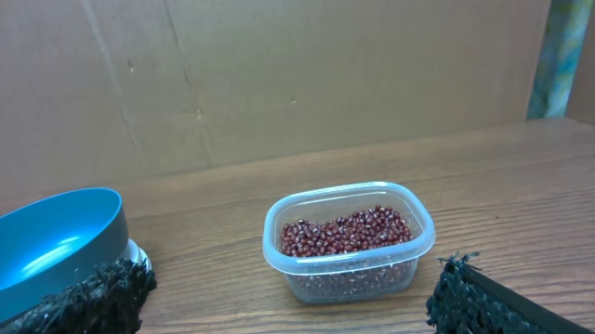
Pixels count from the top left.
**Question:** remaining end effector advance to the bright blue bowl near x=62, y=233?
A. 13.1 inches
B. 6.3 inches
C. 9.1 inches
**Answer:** C

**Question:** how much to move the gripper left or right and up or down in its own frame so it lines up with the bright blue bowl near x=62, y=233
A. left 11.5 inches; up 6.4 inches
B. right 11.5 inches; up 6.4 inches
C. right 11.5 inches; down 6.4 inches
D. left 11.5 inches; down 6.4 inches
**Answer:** D

